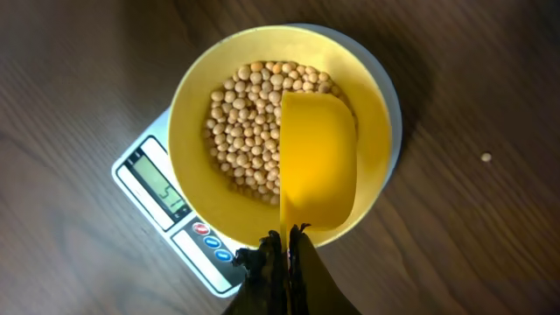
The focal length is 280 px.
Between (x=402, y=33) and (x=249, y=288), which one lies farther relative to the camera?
(x=402, y=33)

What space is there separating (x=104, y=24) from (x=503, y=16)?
304mm

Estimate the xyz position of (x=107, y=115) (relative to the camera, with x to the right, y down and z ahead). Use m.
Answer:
(-0.149, -0.036, 0.247)

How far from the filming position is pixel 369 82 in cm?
13.6

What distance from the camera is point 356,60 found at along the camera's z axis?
5.29 inches

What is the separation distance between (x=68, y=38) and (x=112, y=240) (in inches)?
7.27

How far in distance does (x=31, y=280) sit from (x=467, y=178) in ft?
1.394

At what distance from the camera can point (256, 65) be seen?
0.555 ft

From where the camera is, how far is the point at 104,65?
23.9cm

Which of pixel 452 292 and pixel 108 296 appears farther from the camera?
pixel 108 296

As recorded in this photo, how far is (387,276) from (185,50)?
0.830 ft

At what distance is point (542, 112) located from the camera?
204 mm

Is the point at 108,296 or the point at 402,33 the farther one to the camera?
the point at 108,296

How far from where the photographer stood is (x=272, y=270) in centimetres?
7.0

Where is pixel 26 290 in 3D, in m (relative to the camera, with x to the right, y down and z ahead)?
(-0.263, 0.142, 0.295)

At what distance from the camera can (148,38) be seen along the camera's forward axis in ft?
0.757

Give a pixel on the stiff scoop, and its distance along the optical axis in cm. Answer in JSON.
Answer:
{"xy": [317, 162], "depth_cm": 10.4}

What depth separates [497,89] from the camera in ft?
0.672

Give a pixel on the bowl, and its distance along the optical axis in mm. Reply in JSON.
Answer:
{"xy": [188, 123], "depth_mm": 167}
